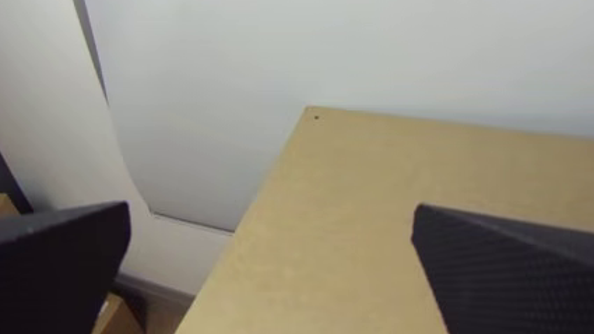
Is the distance from the camera to the point at (158, 302) smaller than the distance from the camera to the point at (355, 256)?
No.
Who's closer to the camera, the point at (366, 231) or the point at (464, 276)?
The point at (464, 276) sits closer.
Estimate how far from the lens the point at (150, 94) is.
Roughly 84.5 centimeters.
what is distance of the point at (466, 273) to the camera
Somewhere near 8.8 centimeters.
please estimate depth for the point at (273, 46)
Approximately 69.3 centimeters.
